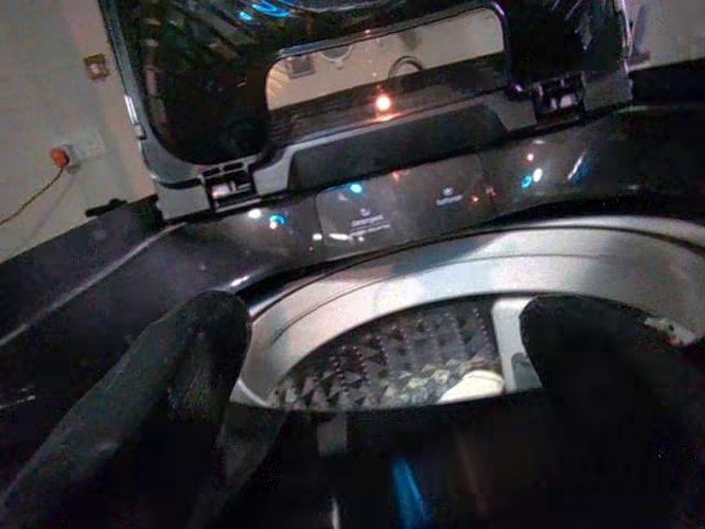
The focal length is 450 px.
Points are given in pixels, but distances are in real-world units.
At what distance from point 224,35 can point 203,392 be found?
1.231 ft

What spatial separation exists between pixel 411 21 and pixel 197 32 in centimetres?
18.2

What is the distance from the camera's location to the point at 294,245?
44.3cm

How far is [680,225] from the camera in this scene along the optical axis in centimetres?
38.4

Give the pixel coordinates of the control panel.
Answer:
(408, 204)

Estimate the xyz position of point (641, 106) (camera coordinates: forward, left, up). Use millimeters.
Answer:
(413, -265, 146)

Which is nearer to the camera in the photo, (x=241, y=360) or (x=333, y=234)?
(x=241, y=360)

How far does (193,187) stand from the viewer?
0.42m

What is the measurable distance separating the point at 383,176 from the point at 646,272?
262 millimetres

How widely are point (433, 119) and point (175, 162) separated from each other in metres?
0.24

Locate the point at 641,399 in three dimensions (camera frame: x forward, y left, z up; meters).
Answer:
(0.068, -0.044, -0.021)

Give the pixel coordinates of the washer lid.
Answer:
[331, 66]

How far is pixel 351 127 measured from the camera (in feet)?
1.39

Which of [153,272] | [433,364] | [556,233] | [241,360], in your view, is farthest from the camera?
[433,364]

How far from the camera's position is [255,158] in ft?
1.36

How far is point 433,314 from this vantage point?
1.782ft

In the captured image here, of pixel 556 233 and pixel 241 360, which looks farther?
pixel 556 233

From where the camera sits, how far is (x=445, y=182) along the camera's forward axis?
0.44 meters

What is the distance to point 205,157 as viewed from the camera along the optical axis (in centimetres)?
40.8
